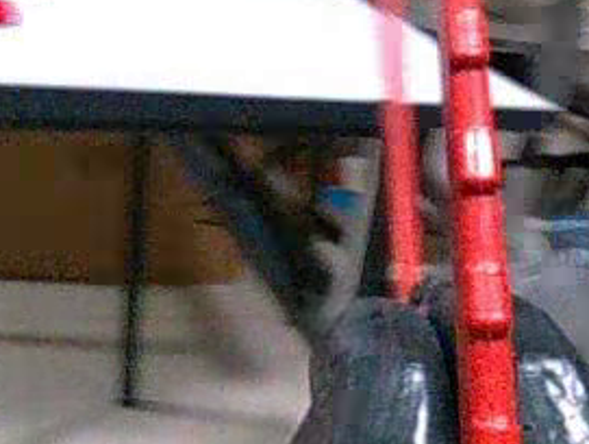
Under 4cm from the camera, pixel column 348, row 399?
no

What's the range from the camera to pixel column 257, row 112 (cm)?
49.0cm

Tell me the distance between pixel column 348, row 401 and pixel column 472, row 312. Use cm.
1.2cm

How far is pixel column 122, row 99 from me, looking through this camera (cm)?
45.5cm

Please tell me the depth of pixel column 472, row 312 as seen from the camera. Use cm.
6.4cm

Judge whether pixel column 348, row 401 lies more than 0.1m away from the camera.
no

